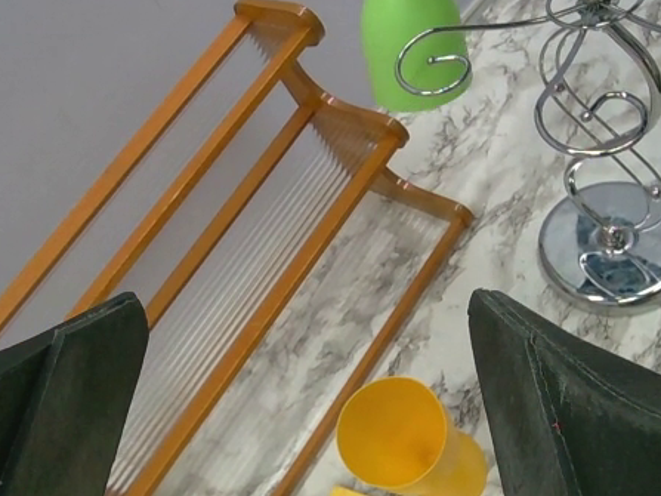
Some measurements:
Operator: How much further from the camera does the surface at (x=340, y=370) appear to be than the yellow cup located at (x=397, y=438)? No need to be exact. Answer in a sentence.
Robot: Relative to the yellow cup located at (x=397, y=438), the surface at (x=340, y=370) is further back by 0.16 m.
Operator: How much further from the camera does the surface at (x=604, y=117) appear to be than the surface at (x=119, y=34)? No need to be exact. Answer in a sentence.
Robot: Relative to the surface at (x=119, y=34), the surface at (x=604, y=117) is further back by 0.11 m.
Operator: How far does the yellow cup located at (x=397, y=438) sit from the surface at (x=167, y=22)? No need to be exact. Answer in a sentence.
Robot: The estimated distance from the yellow cup located at (x=397, y=438) to the surface at (x=167, y=22) is 0.46 m.
